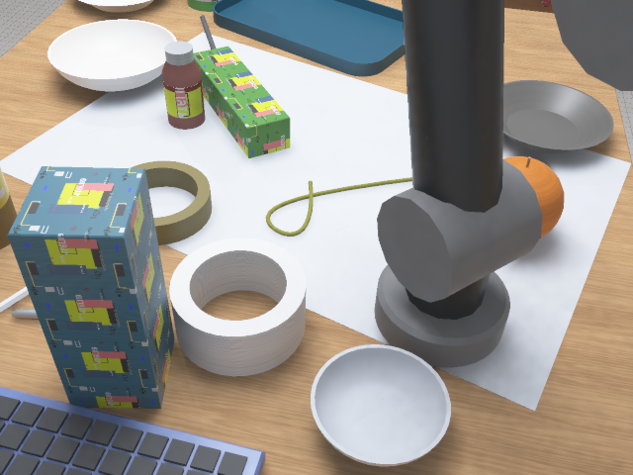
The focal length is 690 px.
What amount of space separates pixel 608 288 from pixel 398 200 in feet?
0.826

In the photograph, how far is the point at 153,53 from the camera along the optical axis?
2.899 ft

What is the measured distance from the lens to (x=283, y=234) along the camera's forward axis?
0.650 meters

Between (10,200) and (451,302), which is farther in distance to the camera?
(10,200)

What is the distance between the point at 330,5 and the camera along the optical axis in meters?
1.028

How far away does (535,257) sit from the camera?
640mm

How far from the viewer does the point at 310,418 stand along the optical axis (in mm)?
508

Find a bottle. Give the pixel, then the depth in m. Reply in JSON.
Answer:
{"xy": [183, 86], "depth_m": 0.743}

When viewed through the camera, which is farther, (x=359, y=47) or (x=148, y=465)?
(x=359, y=47)

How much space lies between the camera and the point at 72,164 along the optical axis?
2.379 feet

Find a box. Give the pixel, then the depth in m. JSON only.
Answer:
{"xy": [97, 283], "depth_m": 0.419}

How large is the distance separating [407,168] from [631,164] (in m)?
0.248

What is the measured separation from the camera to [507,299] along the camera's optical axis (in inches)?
21.86

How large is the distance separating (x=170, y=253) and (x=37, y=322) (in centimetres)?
12.8

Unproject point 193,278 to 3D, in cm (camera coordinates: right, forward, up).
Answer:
(-9.8, 54.9, -3.3)

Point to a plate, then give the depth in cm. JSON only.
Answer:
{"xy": [553, 117], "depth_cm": 81.3}

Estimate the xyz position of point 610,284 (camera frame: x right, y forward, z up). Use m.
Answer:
(0.264, 0.618, -0.042)

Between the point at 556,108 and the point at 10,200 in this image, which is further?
the point at 556,108

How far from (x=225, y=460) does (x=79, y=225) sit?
0.185m

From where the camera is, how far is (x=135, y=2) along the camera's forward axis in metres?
1.014
